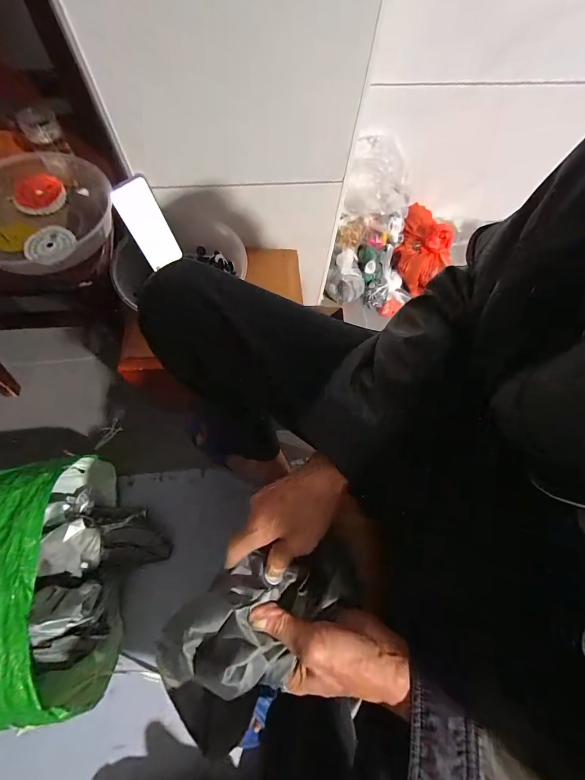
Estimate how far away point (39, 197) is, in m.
0.518
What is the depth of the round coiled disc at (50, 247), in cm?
49.4
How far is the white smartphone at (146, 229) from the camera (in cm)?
60.3
